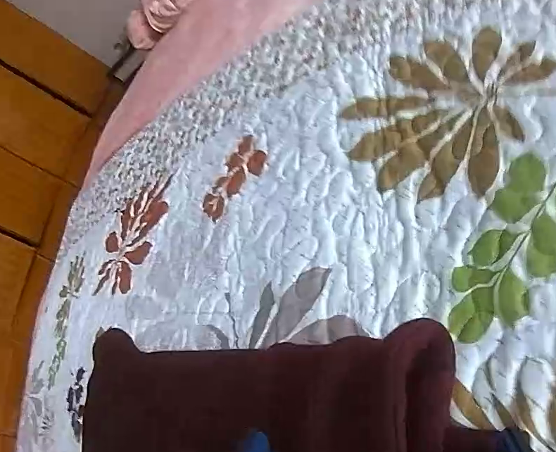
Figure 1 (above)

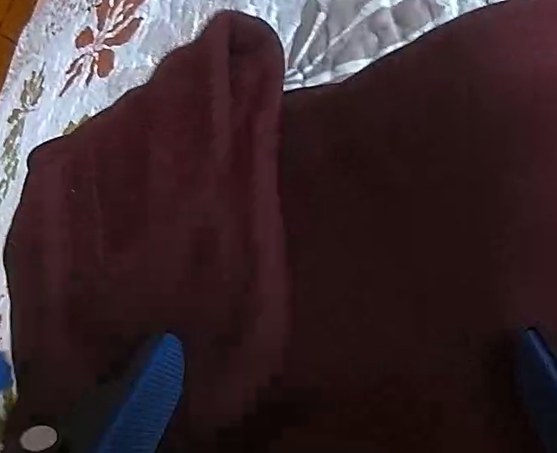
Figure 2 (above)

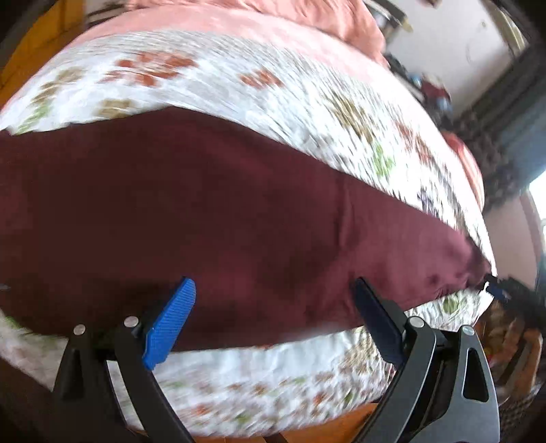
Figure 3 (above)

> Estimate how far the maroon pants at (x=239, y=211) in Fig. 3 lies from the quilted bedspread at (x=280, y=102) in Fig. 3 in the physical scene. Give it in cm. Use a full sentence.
The quilted bedspread at (x=280, y=102) in Fig. 3 and the maroon pants at (x=239, y=211) in Fig. 3 sit about 19.7 centimetres from each other.
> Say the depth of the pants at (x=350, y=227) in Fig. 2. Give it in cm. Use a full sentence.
The estimated depth of the pants at (x=350, y=227) in Fig. 2 from the camera is 14.1 centimetres.
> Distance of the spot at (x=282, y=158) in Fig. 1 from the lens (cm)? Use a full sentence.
The photo places the spot at (x=282, y=158) in Fig. 1 at a depth of 32.6 centimetres.
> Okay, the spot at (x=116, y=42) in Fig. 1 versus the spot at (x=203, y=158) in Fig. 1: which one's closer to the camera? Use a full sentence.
Depth-wise, of the spot at (x=116, y=42) in Fig. 1 and the spot at (x=203, y=158) in Fig. 1, the nearer is the spot at (x=203, y=158) in Fig. 1.
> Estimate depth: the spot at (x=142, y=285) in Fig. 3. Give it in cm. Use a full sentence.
The spot at (x=142, y=285) in Fig. 3 is at a depth of 12.3 centimetres.
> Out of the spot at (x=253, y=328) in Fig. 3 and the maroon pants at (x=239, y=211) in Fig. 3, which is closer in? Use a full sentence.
The nearer to the camera, of the spot at (x=253, y=328) in Fig. 3 and the maroon pants at (x=239, y=211) in Fig. 3, is the spot at (x=253, y=328) in Fig. 3.
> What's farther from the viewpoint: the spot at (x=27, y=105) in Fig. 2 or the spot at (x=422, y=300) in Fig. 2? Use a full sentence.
Of the spot at (x=27, y=105) in Fig. 2 and the spot at (x=422, y=300) in Fig. 2, the one farther from the camera is the spot at (x=27, y=105) in Fig. 2.
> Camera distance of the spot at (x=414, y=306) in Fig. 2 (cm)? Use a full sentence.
The spot at (x=414, y=306) in Fig. 2 lies at roughly 12.3 centimetres from the camera.
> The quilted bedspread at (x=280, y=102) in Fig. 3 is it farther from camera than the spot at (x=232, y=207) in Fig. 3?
yes
